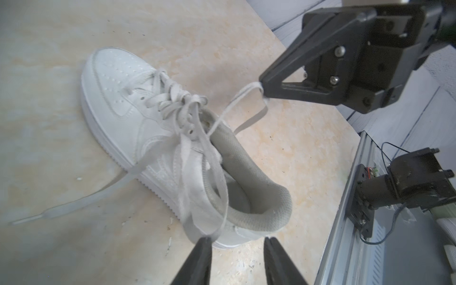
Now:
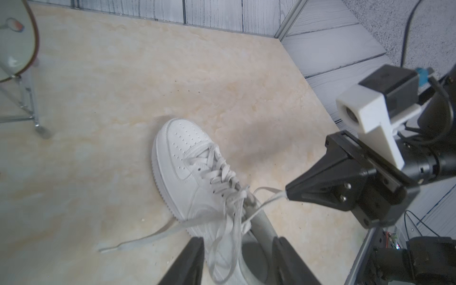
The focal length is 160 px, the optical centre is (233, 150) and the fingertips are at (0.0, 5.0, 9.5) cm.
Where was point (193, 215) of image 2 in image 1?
[142, 154]
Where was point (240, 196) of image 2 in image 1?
[191, 100]
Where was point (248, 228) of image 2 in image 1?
[217, 159]
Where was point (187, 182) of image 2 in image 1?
[129, 117]
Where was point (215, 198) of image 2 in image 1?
[166, 125]
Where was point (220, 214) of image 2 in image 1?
[173, 138]
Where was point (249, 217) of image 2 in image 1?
[209, 130]
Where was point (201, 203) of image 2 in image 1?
[149, 136]
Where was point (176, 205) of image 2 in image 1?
[119, 150]
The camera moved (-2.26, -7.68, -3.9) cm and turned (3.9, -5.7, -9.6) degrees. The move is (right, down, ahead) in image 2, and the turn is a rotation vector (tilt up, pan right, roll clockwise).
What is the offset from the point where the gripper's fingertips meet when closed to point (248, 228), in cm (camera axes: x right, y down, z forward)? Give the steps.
Same point in image 1: (217, 159)
Lens distortion: small
With the camera's turn undone = (217, 159) rotated by (-3.9, 5.7, 9.6) degrees = (231, 168)
Parallax in y = 168 - 228 = -60 px
Pixels from centre = 168 - 150 = 18 px
Depth = (focal length * move down - pixels from centre * move ahead) / parallax = (160 * (-7.68) - 18 * (-3.9)) / (-60) = (-1228.8 - (-70.2)) / (-60) = -1158.6 / (-60) = 19.3 cm
Right of the camera: about 1.8 cm
Down from the camera: about 8.8 cm
Offset = (right, down, depth) - fingertips = (1.8, 8.8, 19.3) - (0.0, 5.0, 9.5) = (1.8, 3.8, 9.8) cm
Between the fingers? no
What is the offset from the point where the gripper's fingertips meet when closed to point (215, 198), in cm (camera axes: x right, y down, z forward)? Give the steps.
Same point in image 1: (166, 125)
Lens distortion: small
With the camera's turn undone = (166, 125) rotated by (-3.9, 5.7, 9.6) degrees = (188, 128)
Parallax in y = 128 - 198 = -70 px
Pixels from centre = 128 - 150 = -22 px
Depth = (focal length * move down - pixels from centre * move ahead) / parallax = (160 * (-7.68) - (-22) * (-3.9)) / (-70) = (-1228.8 - 85.8) / (-70) = -1314.6 / (-70) = 18.8 cm
Right of the camera: about -2.2 cm
Down from the camera: about 5.3 cm
Offset = (right, down, depth) - fingertips = (-2.2, 5.3, 18.8) - (0.0, 5.0, 9.5) = (-2.2, 0.3, 9.3) cm
Between the fingers? no
